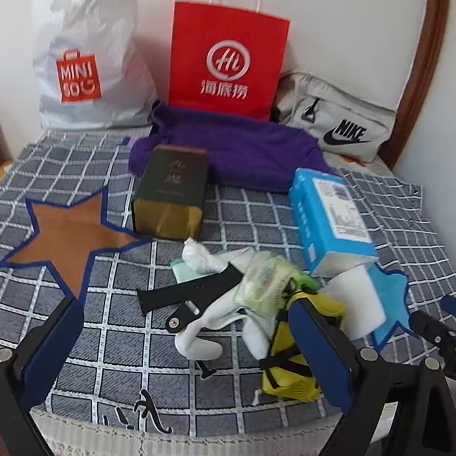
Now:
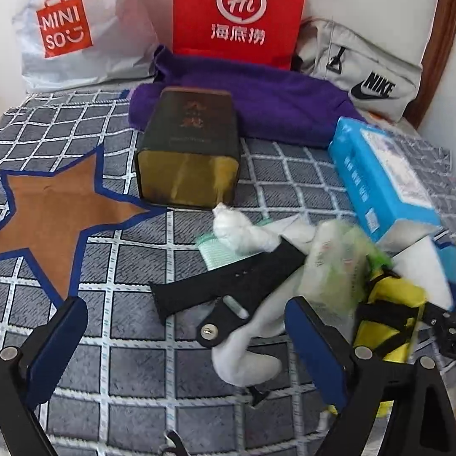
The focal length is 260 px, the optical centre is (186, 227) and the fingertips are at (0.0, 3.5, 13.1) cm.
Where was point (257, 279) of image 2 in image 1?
[208, 290]
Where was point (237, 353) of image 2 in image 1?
[190, 337]
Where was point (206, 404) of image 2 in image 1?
[169, 372]
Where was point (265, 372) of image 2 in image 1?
[210, 352]
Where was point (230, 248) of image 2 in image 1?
[192, 268]
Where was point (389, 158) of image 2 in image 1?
[334, 202]
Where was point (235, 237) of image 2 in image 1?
[196, 261]
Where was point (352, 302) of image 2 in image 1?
[275, 308]
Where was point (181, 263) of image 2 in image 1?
[159, 277]
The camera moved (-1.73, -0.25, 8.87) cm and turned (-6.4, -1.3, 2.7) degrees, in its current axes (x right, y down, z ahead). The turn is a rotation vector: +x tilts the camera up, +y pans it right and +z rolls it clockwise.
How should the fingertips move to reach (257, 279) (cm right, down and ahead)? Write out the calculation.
In image 1: (208, 290)
Lens distortion: small
Corrected for the turn = (208, 290) rotated by (6.4, 1.3, -2.7) degrees = (216, 259)
Parallax in x = 216 - 257 = -41 px
Pixels from centre = 216 - 186 = 30 px
Depth = (focal length * move right - pixels from centre * move ahead) / parallax = (260 * (-1.73) - 30 * 8.87) / (-41) = (-449.8 - 266.1) / (-41) = -715.9 / (-41) = 17.5 cm
Right of the camera: about 4.9 cm
Down from the camera: about 3.6 cm
From the fingertips = (right, down, depth) - fingertips = (4.9, 3.6, 17.5) - (0.0, 3.5, 13.1) = (4.9, 0.1, 4.4) cm
Between the fingers? no
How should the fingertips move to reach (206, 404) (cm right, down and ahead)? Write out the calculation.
In image 1: (169, 372)
Lens distortion: too large to triangulate
Estimated depth: about 13.6 cm
Right of the camera: about 1.2 cm
Down from the camera: about 11.1 cm
From the fingertips = (right, down, depth) - fingertips = (1.2, 11.1, 13.6) - (0.0, 3.5, 13.1) = (1.2, 7.6, 0.5) cm
Between the fingers? no
